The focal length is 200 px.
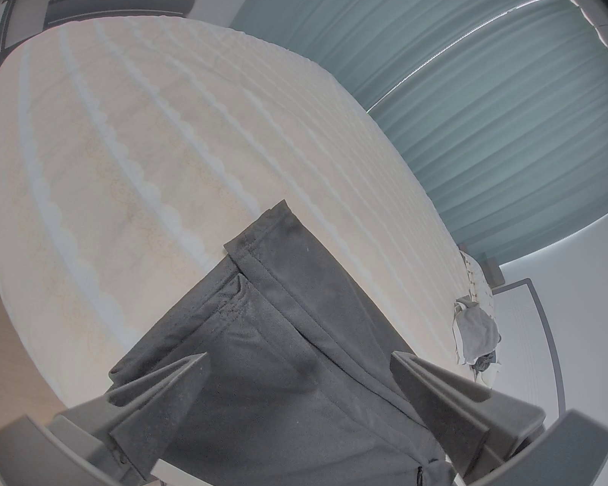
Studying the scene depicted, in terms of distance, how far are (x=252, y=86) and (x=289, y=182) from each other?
9.62 inches

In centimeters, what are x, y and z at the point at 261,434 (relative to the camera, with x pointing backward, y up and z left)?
(-10.0, -13.7, 3.0)

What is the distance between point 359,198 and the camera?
0.36 metres

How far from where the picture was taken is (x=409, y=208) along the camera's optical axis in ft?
1.97

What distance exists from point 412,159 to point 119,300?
172.6 centimetres

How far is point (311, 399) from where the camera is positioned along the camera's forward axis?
0.444 ft

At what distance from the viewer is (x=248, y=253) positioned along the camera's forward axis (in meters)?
0.16

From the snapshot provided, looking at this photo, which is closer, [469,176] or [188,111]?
[188,111]

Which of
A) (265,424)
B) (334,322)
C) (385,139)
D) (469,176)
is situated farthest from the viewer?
(469,176)

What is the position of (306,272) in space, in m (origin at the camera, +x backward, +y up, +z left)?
(-0.194, -0.029, -0.002)

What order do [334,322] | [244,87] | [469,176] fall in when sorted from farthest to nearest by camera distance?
1. [469,176]
2. [244,87]
3. [334,322]

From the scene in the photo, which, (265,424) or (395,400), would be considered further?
(395,400)

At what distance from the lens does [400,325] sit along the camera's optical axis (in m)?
0.28

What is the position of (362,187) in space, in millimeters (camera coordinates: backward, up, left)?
(-397, 118, -121)

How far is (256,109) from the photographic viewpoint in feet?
0.93

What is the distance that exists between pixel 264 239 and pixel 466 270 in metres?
1.47

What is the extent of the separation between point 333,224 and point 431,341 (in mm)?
340

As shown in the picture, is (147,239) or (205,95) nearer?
(147,239)

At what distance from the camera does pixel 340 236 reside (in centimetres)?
27.0

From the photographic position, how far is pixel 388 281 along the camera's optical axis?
0.31 m

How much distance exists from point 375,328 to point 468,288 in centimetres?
111.9

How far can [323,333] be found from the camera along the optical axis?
6.80 inches

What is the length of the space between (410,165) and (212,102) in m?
1.56
